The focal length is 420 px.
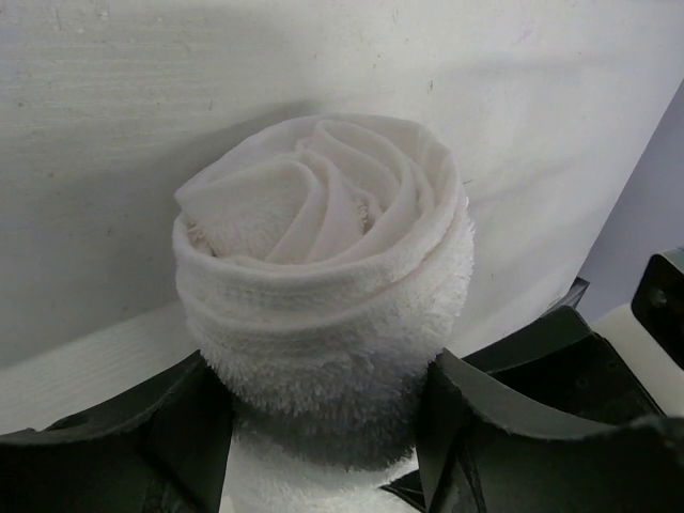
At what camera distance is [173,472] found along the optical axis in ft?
0.263

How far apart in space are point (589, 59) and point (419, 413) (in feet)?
0.930

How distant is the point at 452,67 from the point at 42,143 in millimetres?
163

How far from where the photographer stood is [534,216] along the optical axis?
36.5 cm

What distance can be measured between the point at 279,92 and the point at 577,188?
0.365m

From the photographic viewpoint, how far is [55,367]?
13.5 centimetres

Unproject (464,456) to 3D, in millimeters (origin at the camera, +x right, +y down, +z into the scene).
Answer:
(21, 36, 75)

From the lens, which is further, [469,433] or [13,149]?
[13,149]

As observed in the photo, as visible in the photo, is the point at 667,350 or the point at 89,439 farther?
the point at 667,350

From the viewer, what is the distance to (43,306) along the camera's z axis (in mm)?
123

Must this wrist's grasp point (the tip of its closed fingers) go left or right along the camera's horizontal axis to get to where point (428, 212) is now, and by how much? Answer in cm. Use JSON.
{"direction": "right", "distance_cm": 2.6}

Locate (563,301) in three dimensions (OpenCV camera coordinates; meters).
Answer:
(0.329, 0.064, 0.635)

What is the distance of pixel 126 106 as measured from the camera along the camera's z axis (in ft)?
0.363

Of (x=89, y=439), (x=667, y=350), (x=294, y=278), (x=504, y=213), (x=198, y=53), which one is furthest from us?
(x=504, y=213)

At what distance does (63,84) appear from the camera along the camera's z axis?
99 mm

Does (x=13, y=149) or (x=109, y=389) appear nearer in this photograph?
(x=13, y=149)

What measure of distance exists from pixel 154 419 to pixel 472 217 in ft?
0.817

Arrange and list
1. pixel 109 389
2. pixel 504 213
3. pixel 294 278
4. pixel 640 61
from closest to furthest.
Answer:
1. pixel 294 278
2. pixel 109 389
3. pixel 504 213
4. pixel 640 61

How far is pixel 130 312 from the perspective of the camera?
0.473 ft

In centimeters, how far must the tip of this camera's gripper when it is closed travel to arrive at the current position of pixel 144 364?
7.3

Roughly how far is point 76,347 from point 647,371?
0.732ft

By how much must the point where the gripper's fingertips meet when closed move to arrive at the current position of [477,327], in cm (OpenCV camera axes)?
(13.6, 4.3, 26.7)

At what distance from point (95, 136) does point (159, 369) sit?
0.314ft

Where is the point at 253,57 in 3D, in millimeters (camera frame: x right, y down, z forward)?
(-29, -62, 127)

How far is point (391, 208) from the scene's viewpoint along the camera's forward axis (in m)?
0.097

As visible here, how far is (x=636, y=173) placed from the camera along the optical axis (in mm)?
570

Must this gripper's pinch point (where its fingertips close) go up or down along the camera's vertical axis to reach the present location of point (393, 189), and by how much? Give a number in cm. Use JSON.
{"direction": "up", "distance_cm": 4.2}
